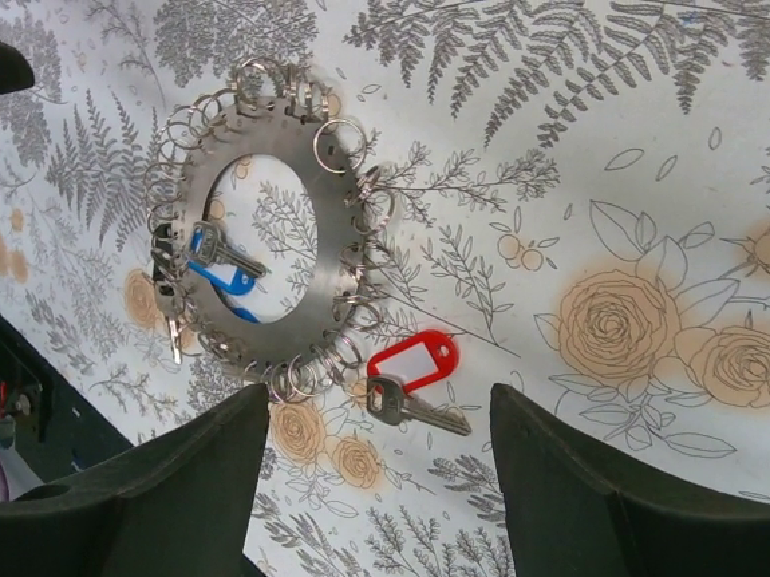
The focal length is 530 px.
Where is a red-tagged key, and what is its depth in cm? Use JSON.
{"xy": [425, 358], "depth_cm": 23.0}
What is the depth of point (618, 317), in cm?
18.6
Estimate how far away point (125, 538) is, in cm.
6.8
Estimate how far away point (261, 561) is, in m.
0.324
